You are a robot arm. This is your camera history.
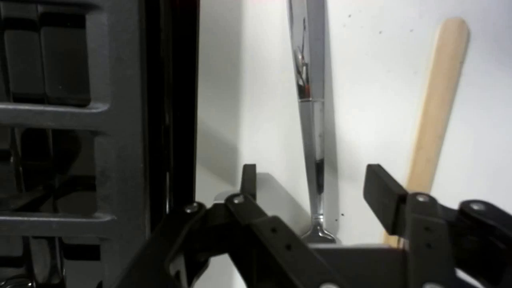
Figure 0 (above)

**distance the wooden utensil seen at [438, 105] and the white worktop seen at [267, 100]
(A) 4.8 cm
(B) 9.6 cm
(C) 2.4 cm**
B

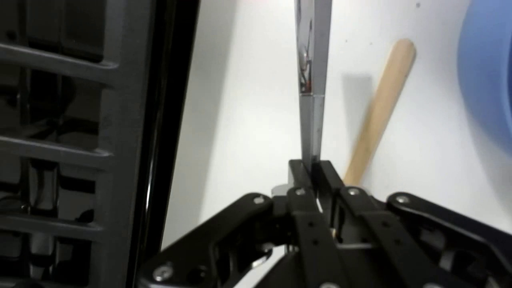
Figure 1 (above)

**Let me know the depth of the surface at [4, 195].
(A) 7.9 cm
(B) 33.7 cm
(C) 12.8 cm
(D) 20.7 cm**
D

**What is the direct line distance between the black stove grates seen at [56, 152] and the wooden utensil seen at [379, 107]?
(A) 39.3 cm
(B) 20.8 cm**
B

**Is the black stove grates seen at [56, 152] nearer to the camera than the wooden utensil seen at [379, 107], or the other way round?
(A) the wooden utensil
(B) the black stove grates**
B

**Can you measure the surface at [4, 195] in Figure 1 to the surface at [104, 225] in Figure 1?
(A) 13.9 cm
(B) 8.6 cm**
B

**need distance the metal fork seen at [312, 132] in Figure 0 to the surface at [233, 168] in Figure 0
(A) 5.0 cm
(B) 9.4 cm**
A

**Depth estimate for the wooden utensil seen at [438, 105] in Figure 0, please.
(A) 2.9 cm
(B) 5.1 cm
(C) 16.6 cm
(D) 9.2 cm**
C

